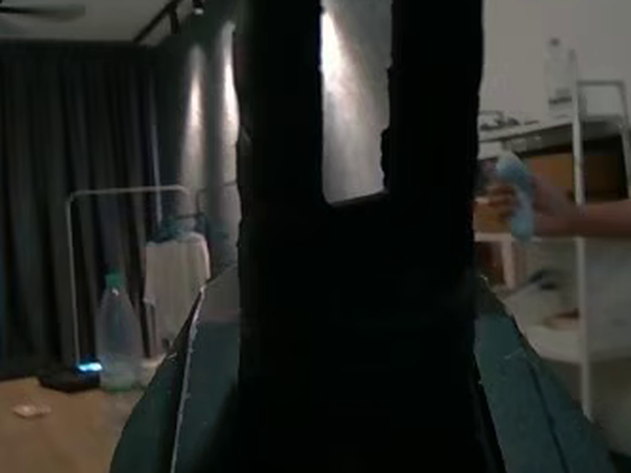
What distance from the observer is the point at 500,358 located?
82mm

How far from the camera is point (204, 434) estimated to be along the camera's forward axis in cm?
7.2

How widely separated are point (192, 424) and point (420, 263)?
2.6cm

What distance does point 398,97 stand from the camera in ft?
0.23

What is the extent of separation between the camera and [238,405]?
7.3 cm

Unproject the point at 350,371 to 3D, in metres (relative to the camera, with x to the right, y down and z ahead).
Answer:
(0.003, 0.012, 0.073)

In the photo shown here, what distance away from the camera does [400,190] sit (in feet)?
0.23

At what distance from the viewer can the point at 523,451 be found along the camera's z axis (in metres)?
0.07

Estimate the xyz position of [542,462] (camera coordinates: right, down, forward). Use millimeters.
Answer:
(21, 20, 74)

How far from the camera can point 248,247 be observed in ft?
0.23

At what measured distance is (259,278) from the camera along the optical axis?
7.0 cm

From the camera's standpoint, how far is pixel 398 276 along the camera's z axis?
0.07m

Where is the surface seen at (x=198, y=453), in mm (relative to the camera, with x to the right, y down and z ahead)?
(-11, 19, 71)
